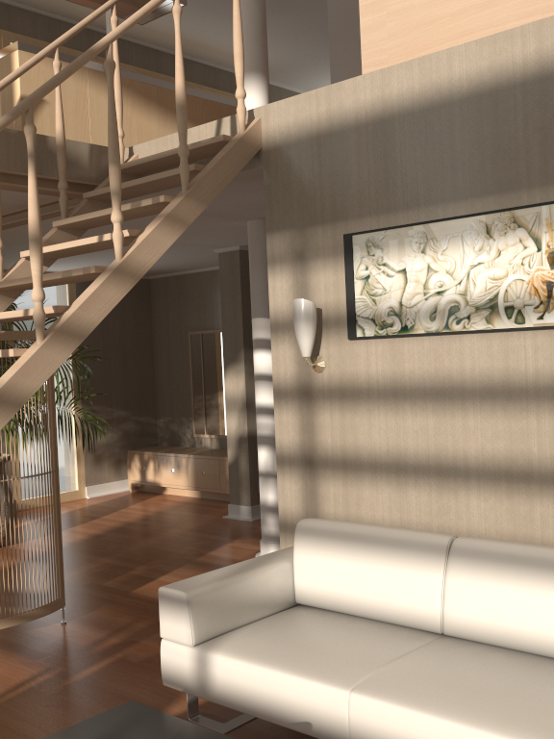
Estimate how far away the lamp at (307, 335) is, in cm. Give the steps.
Opposite edges: (304, 298), (315, 371)
Physical span ≈ 35.0 cm
Span in pixels = √((315 − 304)² + (371 − 298)²) = 74 px
Focal length ≈ 850 px
Depth = focal length × physical span / span in pixels = 850 × 35.0 / 74 = 402.0 cm
